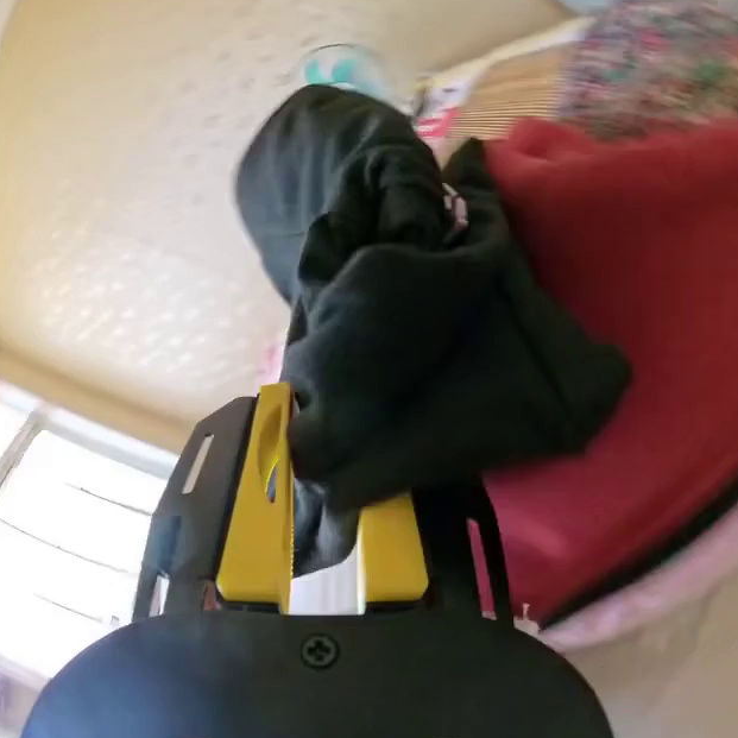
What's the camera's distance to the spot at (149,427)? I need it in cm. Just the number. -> 235.2
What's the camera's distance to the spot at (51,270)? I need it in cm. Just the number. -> 160.8
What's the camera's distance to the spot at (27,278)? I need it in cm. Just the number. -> 158.4
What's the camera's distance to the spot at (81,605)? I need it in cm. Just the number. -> 133.1
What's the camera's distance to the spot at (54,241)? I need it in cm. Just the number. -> 150.3
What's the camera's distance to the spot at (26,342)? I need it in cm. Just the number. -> 186.6
